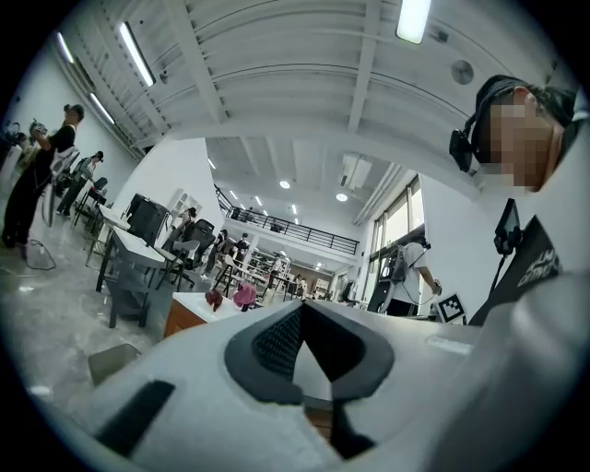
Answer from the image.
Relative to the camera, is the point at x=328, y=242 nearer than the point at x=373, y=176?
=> no
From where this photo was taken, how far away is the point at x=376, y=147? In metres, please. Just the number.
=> 1.32
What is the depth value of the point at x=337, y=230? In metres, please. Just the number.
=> 6.61
